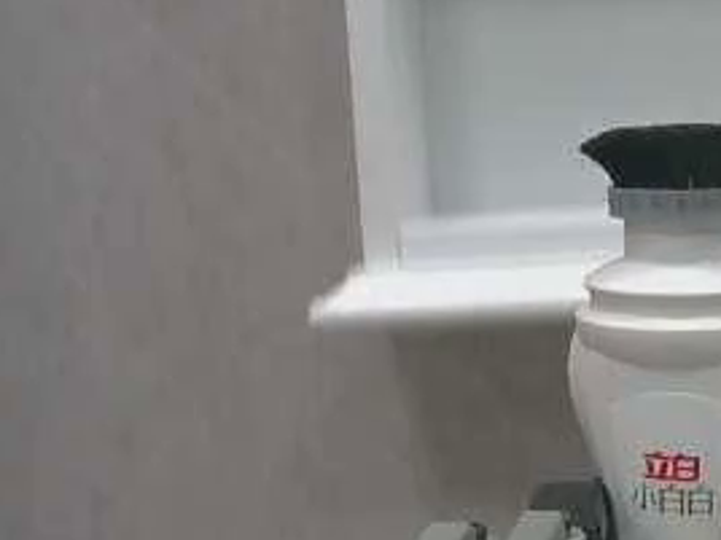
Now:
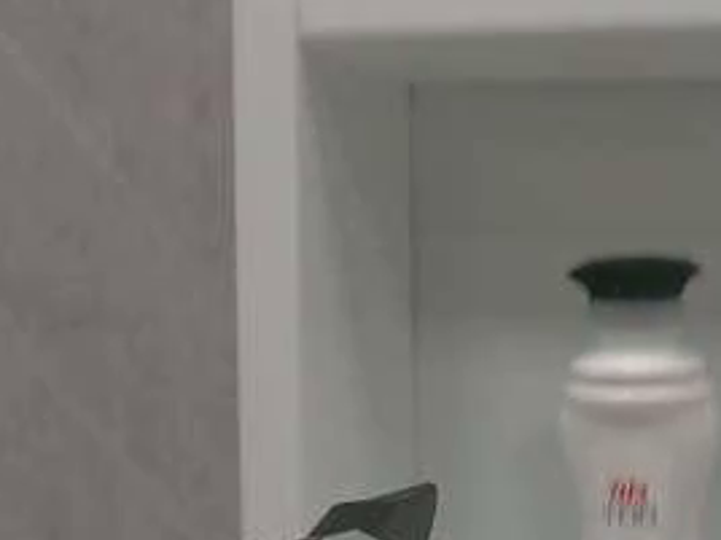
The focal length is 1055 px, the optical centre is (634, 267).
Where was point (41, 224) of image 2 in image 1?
out of view
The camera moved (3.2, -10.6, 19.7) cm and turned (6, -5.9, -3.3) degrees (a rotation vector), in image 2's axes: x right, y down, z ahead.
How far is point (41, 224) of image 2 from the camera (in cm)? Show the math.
Match in image 1: out of view, so can't triangulate
Depth by eye ≈ 38.4 cm
